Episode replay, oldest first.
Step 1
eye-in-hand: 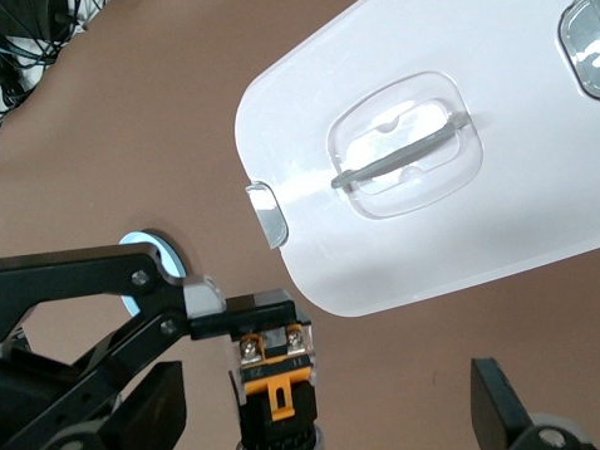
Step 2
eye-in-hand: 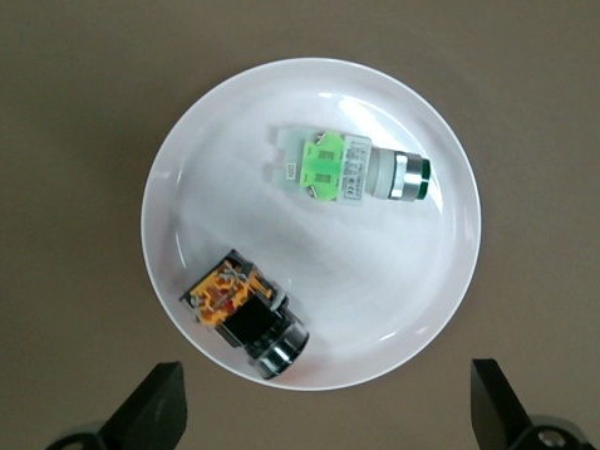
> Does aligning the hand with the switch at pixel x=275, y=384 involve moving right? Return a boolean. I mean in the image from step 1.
False
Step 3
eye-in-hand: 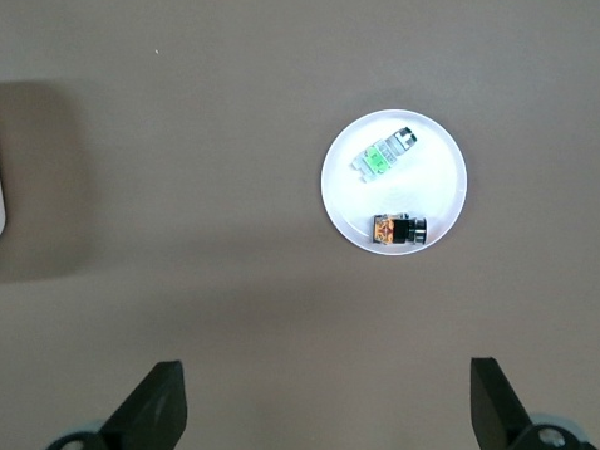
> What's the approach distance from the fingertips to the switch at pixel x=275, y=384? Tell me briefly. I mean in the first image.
Approx. 68 mm.
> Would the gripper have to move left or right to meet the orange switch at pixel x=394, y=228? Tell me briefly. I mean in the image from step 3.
Right!
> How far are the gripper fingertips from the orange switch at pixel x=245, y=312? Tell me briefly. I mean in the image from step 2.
The gap is 105 mm.
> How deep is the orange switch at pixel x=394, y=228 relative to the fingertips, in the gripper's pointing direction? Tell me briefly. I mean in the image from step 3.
It's 443 mm.
